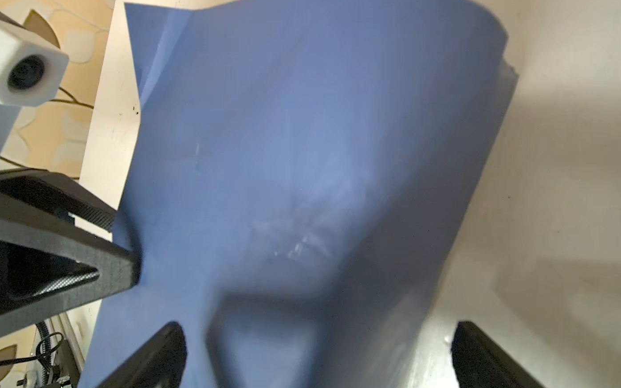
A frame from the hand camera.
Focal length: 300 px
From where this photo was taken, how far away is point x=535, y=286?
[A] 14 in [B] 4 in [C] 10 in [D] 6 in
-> [B]
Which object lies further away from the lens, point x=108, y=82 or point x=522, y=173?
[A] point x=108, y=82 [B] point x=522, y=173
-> [A]
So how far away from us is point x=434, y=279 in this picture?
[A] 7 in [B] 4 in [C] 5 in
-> [C]
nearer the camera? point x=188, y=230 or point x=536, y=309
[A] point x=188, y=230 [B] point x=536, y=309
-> [B]
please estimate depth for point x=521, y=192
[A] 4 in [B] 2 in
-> [A]
